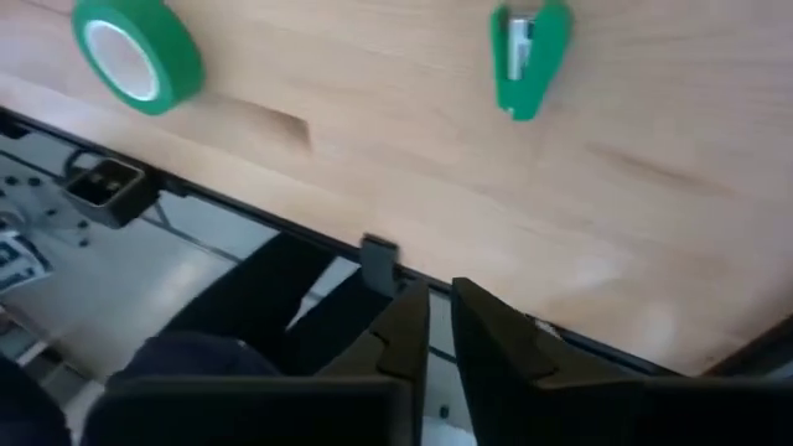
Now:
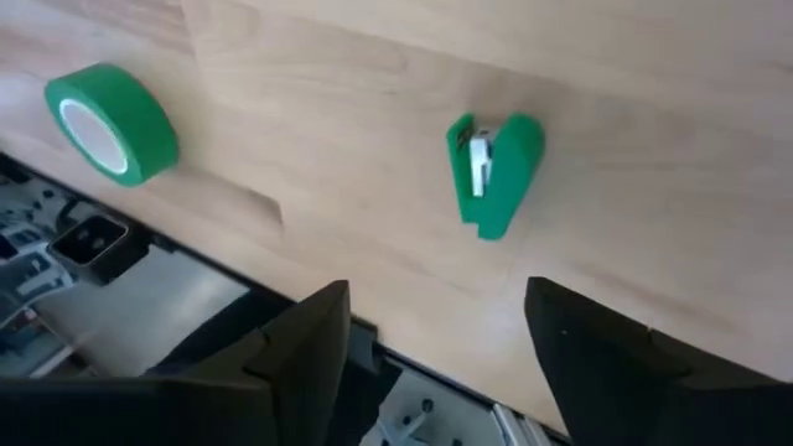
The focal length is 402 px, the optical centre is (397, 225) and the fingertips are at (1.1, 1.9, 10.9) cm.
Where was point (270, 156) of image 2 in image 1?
[301, 71]
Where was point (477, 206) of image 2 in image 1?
[514, 87]
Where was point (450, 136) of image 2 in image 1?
[493, 19]
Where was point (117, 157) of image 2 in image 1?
[145, 81]
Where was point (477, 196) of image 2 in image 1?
[514, 79]
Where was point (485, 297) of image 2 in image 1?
[506, 196]
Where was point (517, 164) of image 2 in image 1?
[556, 37]
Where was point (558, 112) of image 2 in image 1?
out of view
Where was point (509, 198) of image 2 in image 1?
[544, 76]
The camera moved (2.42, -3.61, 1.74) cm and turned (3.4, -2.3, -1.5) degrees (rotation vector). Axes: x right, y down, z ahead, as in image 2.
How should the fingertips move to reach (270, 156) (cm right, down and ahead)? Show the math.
Match in image 1: (301, 71)
Lens distortion: small
With the camera's turn undone = (301, 71) rotated by (-3.4, 2.3, 1.5) degrees = (323, 97)
Disparity in y = 97 - 156 = -59 px
Pixels from centre = 97 - 225 = -128 px
Depth = (focal length × move down - pixels from centre × move ahead) / disparity = (402 × (-3.61) - (-128) × 1.74) / (-59) = (-1451.22 - (-222.72)) / (-59) = -1228.5 / (-59) = 20.8 cm
Right of the camera = (x - centre x) × depth / focal length = (270 - 397) × 20.8 / 402 = -6.6 cm
Down from the camera = (y - centre y) × depth / focal length = (156 - 225) × 20.8 / 402 = -3.6 cm
From the fingertips = (right, down, depth) - fingertips = (-6.6, -3.6, 20.8) - (1.1, 1.9, 10.9) = (-7.7, -5.5, 9.9) cm
Between the fingers? no
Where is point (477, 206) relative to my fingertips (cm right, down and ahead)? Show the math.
Match in image 1: (514, 87)
Lens distortion: small
With the camera's turn undone = (514, 87) rotated by (-3.4, 2.3, 1.5) degrees = (533, 115)
Disparity in y = 115 - 206 = -91 px
Pixels from centre = 115 - 225 = -110 px
Depth = (focal length × move down - pixels from centre × move ahead) / disparity = (402 × (-3.61) - (-110) × 1.74) / (-91) = (-1451.22 - (-191.4)) / (-91) = -1259.82 / (-91) = 13.8 cm
Right of the camera = (x - centre x) × depth / focal length = (477 - 397) × 13.8 / 402 = 2.7 cm
Down from the camera = (y - centre y) × depth / focal length = (206 - 225) × 13.8 / 402 = -0.7 cm
From the fingertips = (right, down, depth) - fingertips = (2.7, -0.7, 13.8) - (1.1, 1.9, 10.9) = (1.6, -2.6, 2.9) cm
Between the fingers? no
